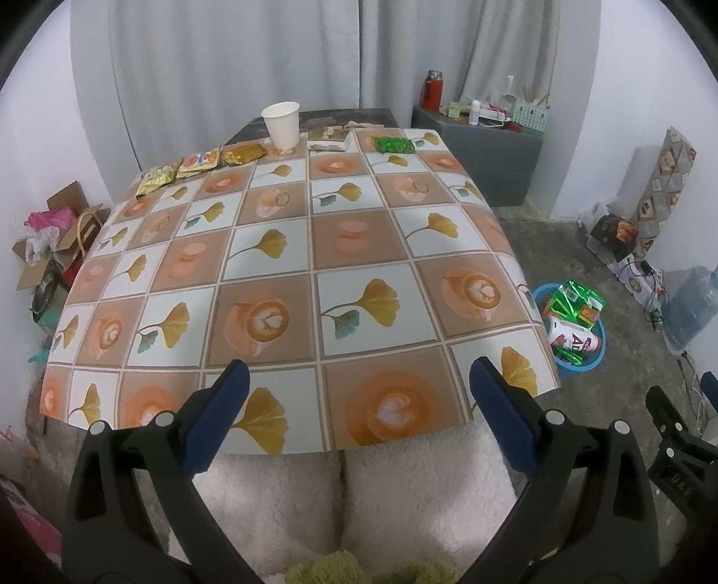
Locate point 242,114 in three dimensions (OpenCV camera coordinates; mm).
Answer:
(-507, -735, 936)

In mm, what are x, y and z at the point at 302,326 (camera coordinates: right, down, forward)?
(-49, 33, 225)

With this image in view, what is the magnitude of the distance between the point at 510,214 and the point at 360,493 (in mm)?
1338

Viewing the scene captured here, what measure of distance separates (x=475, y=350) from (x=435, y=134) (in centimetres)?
49.3

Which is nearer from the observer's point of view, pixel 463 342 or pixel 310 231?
pixel 463 342

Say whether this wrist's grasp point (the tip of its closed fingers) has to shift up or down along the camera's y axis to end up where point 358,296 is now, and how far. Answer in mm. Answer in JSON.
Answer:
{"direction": "up", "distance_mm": 26}

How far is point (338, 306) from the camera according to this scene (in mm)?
239

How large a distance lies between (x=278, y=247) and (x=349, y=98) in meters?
0.930

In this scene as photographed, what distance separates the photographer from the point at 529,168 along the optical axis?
1035 mm

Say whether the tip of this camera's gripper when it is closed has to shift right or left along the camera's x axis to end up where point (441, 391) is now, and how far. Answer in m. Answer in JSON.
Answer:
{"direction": "right", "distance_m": 0.059}

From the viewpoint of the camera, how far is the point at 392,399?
0.603 ft

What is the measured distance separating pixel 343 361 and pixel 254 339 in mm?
78

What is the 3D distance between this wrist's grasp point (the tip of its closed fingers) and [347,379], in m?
0.072

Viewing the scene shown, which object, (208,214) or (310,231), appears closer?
(310,231)

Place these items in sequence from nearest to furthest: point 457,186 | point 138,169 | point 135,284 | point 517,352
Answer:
point 517,352 < point 135,284 < point 457,186 < point 138,169

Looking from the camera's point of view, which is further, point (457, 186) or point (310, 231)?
point (457, 186)

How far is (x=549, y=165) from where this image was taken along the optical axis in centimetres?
104.1

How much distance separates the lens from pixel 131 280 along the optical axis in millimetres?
261

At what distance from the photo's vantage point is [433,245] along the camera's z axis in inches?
11.46

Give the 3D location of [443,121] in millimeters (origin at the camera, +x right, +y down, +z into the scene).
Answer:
(313, -629, 882)

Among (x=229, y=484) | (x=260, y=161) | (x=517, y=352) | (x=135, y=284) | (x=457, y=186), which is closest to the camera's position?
(x=229, y=484)

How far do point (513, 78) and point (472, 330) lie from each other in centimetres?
128.9

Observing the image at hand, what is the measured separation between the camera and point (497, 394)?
0.081 meters

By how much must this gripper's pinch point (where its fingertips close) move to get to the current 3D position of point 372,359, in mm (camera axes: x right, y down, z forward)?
(9, 21, 75)

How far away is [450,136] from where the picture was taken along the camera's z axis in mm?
887

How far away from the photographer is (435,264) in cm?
27.2

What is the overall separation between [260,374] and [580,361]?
68.5cm
